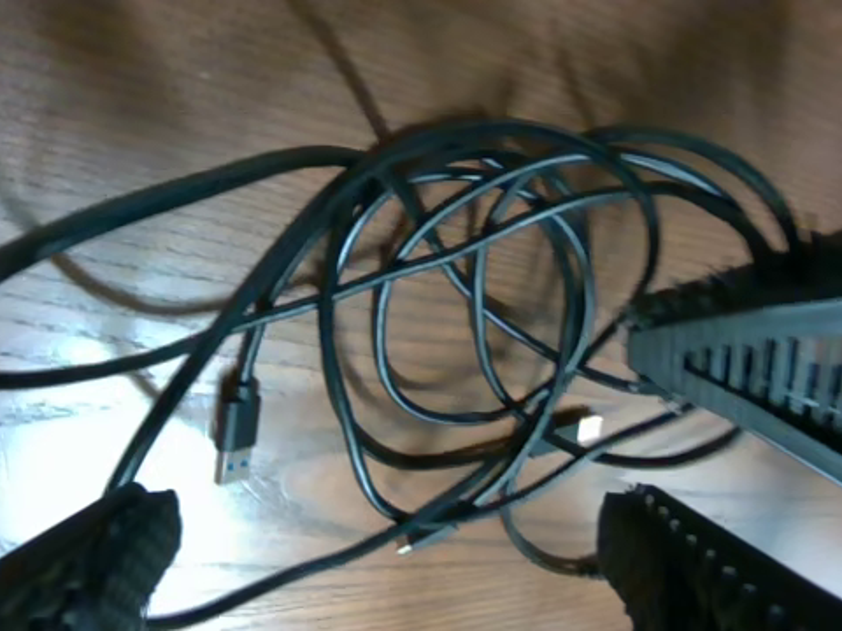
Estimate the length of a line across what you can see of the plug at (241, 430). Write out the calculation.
True span ~ 1.5 cm
Edge pixels: (214, 425), (257, 433)
Span in the image = sqrt((257 - 214)**2 + (433 - 425)**2) = 44 px
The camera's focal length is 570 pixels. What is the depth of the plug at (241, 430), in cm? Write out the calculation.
Depth = focal length * true span / span in the image = 570 * 1.5 / 44 = 19.4 cm
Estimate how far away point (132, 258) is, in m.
0.166
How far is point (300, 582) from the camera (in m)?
0.242
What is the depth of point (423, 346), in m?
0.221
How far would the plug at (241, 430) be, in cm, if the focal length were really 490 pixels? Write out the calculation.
Depth = focal length * true span / span in the image = 490 * 1.5 / 44 = 16.7 cm
